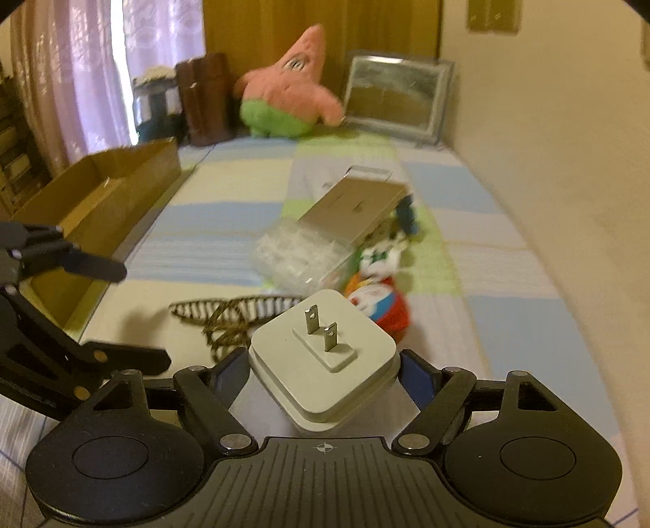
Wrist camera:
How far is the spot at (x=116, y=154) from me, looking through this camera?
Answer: 42.2 cm.
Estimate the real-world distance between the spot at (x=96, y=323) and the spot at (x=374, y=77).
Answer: 60.1 cm.
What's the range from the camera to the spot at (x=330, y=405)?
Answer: 10.6 cm.
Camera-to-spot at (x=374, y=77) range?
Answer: 49.3 cm.
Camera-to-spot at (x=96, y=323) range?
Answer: 22.5 cm.
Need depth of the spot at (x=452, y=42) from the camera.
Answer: 41.7 cm.
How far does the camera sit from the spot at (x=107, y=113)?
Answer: 119.8 cm.
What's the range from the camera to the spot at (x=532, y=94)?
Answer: 24.7 cm.
